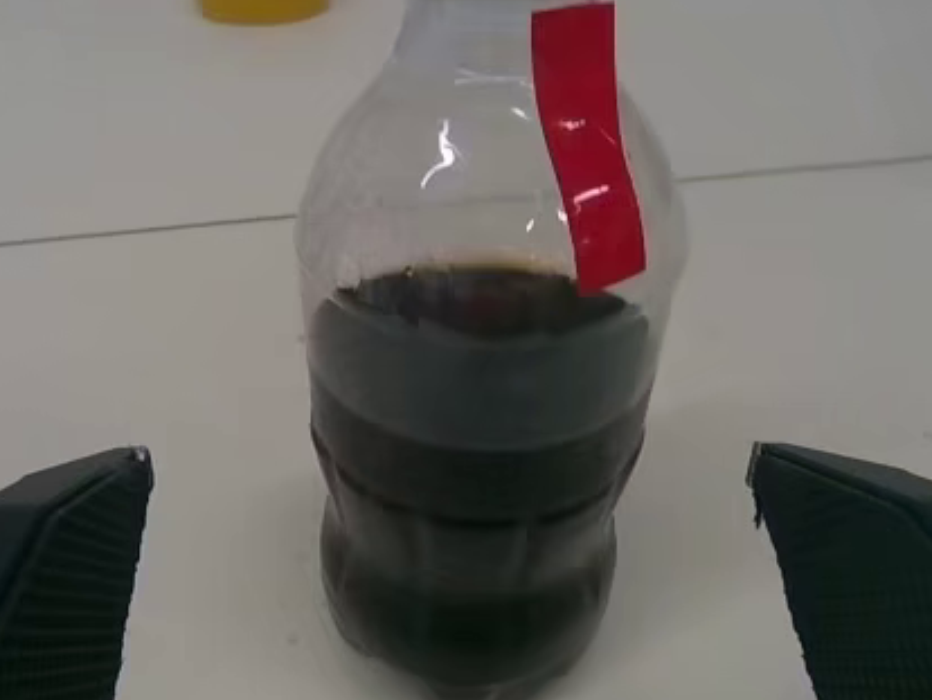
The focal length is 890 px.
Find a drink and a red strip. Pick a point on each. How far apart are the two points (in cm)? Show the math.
Drink: at (480, 392), depth ≈ 13.5 cm
Red strip: at (575, 66), depth ≈ 11.7 cm
Gap across the image ≈ 4.5 cm
Depth gap = 13.5 - 11.7 = 1.8 cm
Distance = √(gap across the image² + depth gap²) = √(4.5² + 1.8²) = 4.8 cm
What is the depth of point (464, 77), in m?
0.129
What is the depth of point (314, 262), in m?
0.146
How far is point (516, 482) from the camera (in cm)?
14.4
